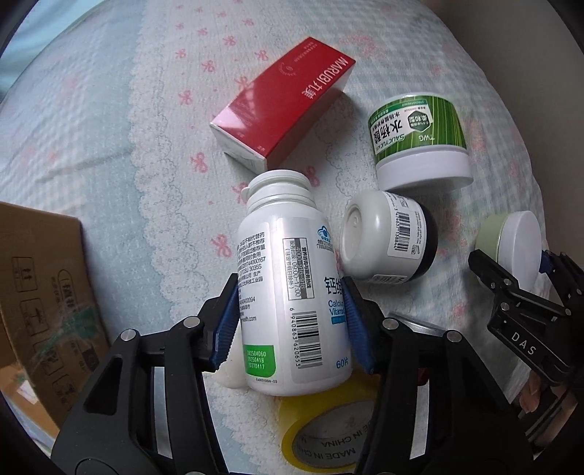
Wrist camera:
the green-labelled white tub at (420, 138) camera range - 10.2 cm
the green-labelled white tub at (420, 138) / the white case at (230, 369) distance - 18.2 cm
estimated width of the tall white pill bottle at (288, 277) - 4.6 cm
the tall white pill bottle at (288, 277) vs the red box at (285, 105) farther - the red box
